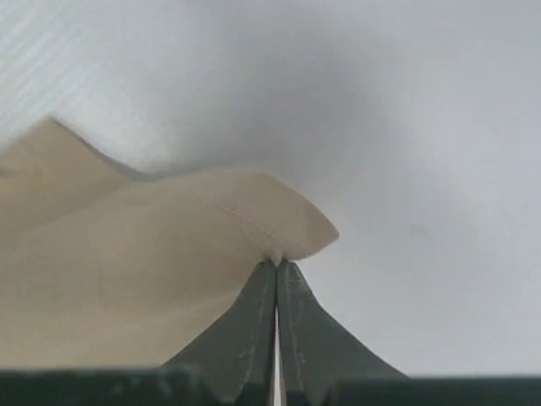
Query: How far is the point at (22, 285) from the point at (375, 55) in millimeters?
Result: Roughly 197 mm in a straight line.
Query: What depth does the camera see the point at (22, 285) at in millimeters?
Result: Roughly 238 mm from the viewpoint.
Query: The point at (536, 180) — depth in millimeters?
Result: That's 279 mm.
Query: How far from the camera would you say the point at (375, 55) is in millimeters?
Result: Roughly 262 mm from the viewpoint.
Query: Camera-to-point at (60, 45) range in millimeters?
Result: 246 mm.
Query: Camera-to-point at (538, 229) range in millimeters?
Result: I'd estimate 283 mm.
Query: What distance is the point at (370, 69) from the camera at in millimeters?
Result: Estimated at 262 mm.
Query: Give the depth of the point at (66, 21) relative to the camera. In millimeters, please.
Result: Close to 245 mm.
